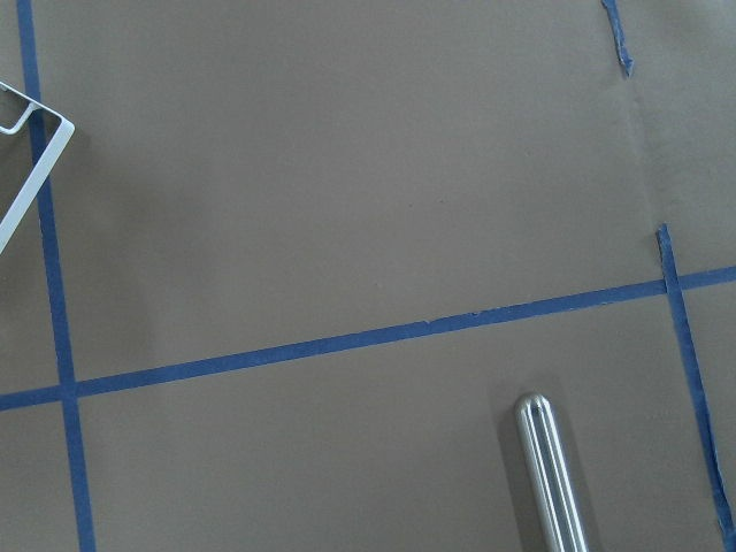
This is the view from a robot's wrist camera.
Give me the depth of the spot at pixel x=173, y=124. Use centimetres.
36.0 cm
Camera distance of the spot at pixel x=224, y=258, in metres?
0.352 m
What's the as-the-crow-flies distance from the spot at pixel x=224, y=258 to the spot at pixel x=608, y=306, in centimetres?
25.6 cm
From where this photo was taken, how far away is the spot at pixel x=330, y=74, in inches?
14.4 in
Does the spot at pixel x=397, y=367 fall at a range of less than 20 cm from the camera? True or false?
false
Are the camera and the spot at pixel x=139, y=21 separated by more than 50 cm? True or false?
false
